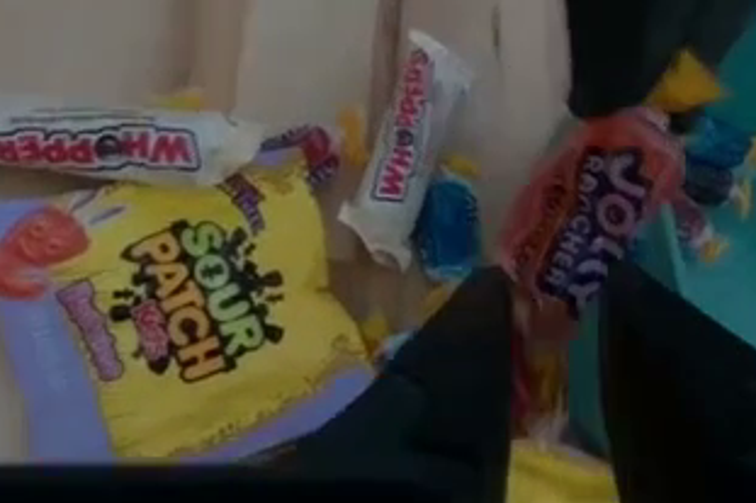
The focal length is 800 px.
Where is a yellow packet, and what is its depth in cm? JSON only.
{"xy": [185, 346], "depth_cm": 18.9}
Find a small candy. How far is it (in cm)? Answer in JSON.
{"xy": [380, 212], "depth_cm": 22.5}
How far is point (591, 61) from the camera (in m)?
0.103
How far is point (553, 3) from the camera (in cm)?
31.9
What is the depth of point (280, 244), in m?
0.211
